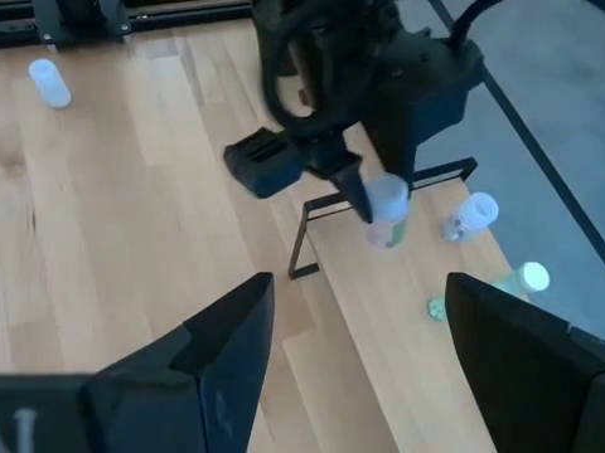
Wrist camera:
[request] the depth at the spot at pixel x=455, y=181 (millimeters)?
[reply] I'd estimate 463 mm.
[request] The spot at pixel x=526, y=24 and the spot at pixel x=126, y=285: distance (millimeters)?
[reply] About 2507 mm.
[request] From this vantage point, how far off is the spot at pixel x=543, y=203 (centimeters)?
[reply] It's 171.3 cm away.
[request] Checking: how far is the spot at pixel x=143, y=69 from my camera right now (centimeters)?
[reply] Roughly 63.5 cm.
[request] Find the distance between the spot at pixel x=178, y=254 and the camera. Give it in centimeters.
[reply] 52.9 cm, roughly.
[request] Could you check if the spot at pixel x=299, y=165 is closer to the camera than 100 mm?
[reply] No
